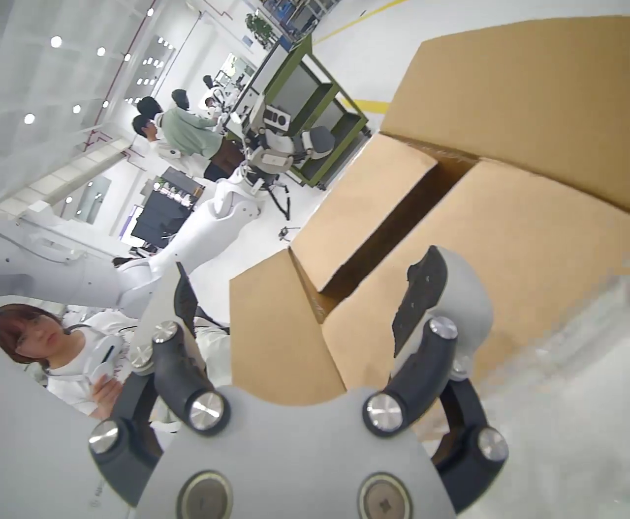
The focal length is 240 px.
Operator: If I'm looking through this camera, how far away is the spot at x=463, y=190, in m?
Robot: Approximately 0.192 meters
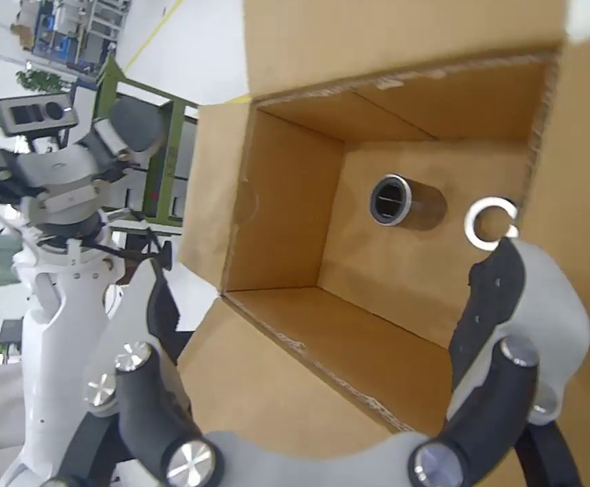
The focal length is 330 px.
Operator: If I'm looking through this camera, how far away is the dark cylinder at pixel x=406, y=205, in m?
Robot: Approximately 0.301 meters
